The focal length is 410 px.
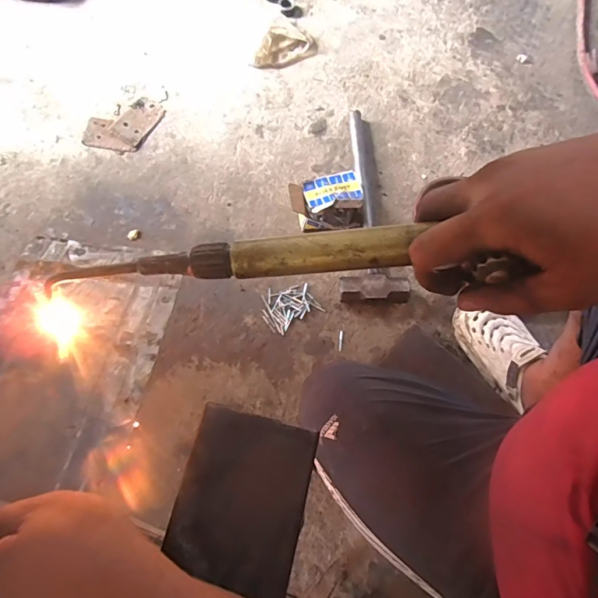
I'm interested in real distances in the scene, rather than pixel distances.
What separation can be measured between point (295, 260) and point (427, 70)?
3.329 ft

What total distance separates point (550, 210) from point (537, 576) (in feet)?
0.97

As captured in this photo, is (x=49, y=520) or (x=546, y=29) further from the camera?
(x=546, y=29)

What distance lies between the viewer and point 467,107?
40.56 inches

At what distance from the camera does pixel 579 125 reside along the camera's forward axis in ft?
3.37

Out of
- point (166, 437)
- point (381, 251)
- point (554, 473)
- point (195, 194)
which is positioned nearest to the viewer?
point (381, 251)

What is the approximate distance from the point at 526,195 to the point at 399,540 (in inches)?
16.13

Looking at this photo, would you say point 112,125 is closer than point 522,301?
No

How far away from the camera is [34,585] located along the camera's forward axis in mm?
230

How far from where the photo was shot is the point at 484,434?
1.608 ft

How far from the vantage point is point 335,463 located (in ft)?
1.65

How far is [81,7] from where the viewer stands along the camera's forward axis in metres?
1.10

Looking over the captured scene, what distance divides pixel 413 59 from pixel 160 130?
0.67 meters

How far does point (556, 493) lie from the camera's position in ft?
1.03

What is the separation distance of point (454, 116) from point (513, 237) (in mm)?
954

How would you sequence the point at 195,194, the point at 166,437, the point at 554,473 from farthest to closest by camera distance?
the point at 195,194 > the point at 166,437 > the point at 554,473

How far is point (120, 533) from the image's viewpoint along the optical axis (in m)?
0.26

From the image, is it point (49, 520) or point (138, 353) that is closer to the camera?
point (49, 520)

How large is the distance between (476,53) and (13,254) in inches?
48.54

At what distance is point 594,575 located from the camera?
0.27 meters

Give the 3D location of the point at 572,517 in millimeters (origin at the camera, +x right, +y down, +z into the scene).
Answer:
(196, 157, 297)

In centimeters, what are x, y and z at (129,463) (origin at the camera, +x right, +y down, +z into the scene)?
(-31.9, 30.9, 77.6)

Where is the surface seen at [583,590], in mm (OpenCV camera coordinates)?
(193, 198, 280)
